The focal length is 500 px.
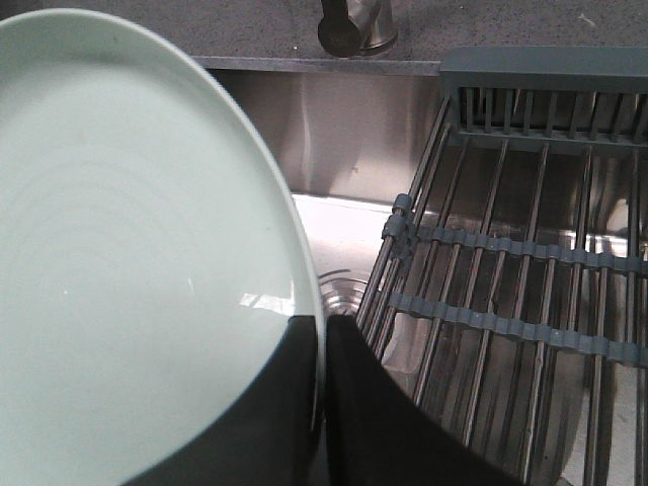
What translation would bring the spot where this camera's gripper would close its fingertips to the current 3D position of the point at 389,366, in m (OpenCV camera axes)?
(0.066, 0.108, 0.378)

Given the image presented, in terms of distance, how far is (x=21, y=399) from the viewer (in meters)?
0.17

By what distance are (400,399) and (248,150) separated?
0.10 meters

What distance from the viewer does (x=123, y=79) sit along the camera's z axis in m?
0.17

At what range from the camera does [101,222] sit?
17.1cm

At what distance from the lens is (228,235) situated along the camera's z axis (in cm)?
15.8

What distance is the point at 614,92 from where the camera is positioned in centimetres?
39.6

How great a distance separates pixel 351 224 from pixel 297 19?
0.25m

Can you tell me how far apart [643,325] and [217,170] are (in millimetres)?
325

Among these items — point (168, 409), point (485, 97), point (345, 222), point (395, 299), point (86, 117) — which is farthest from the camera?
point (345, 222)

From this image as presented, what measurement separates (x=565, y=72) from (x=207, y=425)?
15.21 inches

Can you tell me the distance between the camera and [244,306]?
0.504 feet

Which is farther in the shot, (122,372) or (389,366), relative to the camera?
(389,366)

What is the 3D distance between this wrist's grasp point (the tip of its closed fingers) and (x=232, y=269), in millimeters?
49

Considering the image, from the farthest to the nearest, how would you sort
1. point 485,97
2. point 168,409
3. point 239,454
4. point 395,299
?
point 485,97 > point 395,299 > point 168,409 > point 239,454

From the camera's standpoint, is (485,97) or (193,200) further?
(485,97)

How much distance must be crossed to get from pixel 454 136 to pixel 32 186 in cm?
38.2

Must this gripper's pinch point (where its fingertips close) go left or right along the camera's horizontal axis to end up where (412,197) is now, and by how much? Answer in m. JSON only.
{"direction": "right", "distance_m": 0.069}

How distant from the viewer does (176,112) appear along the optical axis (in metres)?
0.17

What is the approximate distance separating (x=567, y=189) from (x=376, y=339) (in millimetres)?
256

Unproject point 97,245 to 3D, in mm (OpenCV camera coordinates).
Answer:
(-77, 6, 171)

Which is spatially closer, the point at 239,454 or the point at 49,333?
the point at 239,454

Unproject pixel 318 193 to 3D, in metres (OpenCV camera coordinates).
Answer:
(-0.006, -0.045, 0.664)

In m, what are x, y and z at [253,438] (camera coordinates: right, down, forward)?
(-0.009, 0.028, 0.067)

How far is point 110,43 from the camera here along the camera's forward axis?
0.16 metres

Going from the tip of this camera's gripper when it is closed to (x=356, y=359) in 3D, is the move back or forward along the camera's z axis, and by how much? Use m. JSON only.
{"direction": "back", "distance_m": 0.028}

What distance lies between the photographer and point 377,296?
1.189 feet
